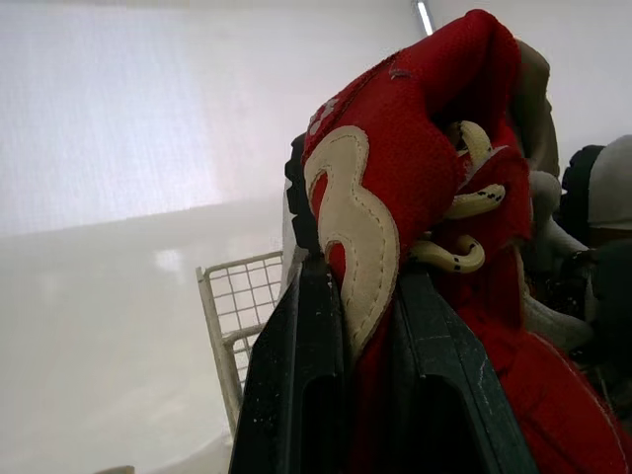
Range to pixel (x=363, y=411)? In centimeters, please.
Its depth is about 6.9 centimeters.

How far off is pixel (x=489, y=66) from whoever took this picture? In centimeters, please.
Roughly 10.0 centimeters from the viewpoint.

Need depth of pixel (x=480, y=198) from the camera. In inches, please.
3.6 inches from the camera.

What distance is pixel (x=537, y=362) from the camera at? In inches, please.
Somewhere near 3.4 inches.

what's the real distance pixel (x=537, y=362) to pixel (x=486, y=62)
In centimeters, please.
About 7.5 centimeters, straight-line.

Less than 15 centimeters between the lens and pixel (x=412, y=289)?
Yes

